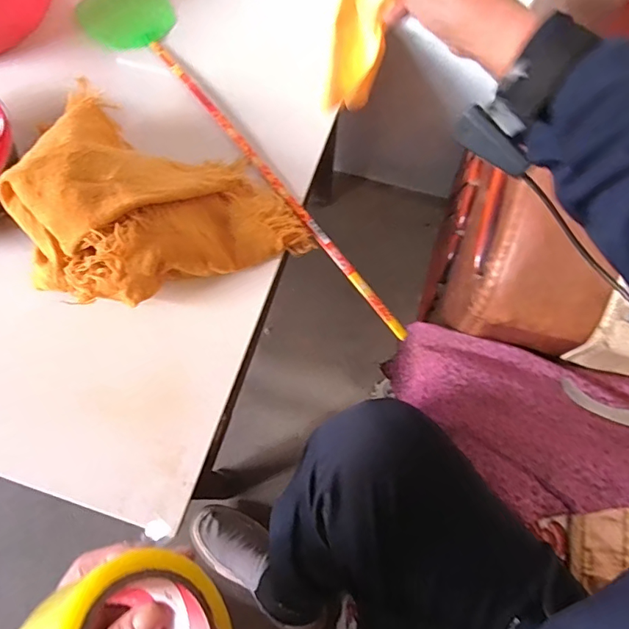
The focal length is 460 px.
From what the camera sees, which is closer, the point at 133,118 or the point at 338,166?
the point at 133,118

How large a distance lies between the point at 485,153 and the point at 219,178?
314mm

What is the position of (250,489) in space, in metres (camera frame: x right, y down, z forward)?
(-0.122, 0.331, 0.862)

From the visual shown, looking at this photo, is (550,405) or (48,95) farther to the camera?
(48,95)

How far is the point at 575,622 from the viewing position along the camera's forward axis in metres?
0.249

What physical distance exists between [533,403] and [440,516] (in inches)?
7.29

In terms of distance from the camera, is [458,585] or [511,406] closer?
[458,585]

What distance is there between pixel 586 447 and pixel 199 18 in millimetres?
788

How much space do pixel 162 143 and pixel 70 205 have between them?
223 mm

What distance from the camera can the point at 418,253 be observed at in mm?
1059

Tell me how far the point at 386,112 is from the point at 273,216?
487 millimetres

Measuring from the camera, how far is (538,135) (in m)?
0.335

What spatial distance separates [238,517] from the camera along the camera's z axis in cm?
80.1

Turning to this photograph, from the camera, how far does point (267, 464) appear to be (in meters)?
0.873

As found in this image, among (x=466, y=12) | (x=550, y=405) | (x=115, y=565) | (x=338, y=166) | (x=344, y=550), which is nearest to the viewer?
(x=115, y=565)

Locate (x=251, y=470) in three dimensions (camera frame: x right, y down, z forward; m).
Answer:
(-0.119, 0.296, 0.862)

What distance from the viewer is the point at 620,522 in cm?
46.6

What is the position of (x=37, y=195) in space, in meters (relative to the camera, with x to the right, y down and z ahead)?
(-0.275, -0.119, 0.457)

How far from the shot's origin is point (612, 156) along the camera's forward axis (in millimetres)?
300

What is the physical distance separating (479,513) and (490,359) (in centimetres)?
19.6

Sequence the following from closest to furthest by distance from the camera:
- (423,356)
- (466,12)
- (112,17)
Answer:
1. (466,12)
2. (423,356)
3. (112,17)

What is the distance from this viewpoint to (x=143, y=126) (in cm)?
64.6

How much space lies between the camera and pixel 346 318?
3.139 ft
